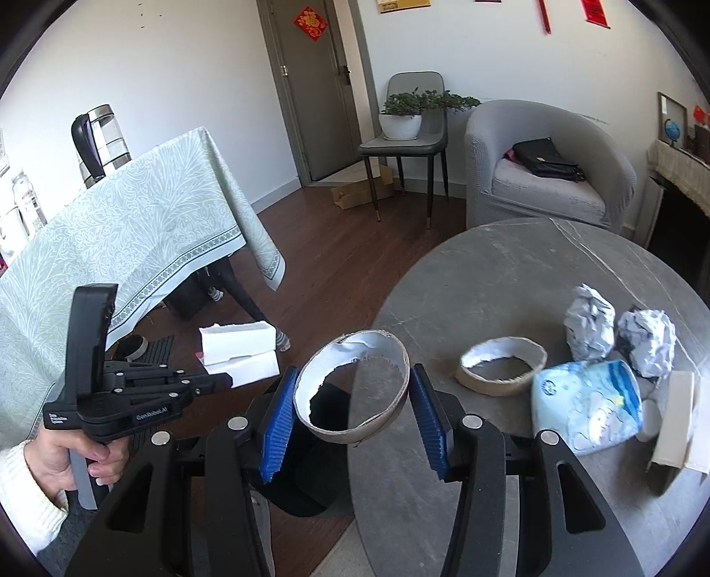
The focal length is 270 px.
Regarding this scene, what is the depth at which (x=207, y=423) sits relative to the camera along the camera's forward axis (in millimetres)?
709

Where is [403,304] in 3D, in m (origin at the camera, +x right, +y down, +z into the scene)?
(0.041, 0.004, 0.226)

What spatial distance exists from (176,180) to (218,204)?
4.24 inches

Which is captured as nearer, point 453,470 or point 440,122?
point 453,470

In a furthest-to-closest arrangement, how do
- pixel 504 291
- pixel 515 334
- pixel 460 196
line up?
pixel 460 196 > pixel 504 291 > pixel 515 334

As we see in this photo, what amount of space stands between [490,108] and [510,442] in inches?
53.91

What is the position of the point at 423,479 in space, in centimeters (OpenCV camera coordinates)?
(3.8, 9.9, 12.3)

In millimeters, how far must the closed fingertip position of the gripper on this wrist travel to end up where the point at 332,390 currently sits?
356

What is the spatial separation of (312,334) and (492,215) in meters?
0.82

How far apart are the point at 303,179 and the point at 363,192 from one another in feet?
2.83

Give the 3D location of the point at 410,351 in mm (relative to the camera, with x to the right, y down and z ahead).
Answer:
(40, 37, 190)

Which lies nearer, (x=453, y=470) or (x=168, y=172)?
(x=453, y=470)

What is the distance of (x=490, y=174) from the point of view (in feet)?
2.76

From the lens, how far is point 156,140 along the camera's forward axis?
1.14 meters

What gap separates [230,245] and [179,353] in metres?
0.72

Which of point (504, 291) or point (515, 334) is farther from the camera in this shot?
point (504, 291)

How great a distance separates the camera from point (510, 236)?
27.6 cm

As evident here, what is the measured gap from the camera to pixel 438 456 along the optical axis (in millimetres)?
69

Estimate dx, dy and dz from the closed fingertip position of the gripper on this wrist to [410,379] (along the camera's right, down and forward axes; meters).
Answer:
(0.023, -0.002, -0.018)

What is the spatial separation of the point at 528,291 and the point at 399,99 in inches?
48.43

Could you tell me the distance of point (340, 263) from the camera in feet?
4.02

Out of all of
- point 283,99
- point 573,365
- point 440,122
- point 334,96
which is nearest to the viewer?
point 573,365

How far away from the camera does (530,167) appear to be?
2.851ft

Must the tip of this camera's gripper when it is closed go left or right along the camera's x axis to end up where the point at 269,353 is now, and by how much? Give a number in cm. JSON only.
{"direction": "left", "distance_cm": 8.2}

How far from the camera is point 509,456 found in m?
0.06

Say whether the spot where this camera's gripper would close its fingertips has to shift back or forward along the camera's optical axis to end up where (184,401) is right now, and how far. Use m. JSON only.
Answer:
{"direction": "forward", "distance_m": 0.037}

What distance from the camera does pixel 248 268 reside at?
4.427ft
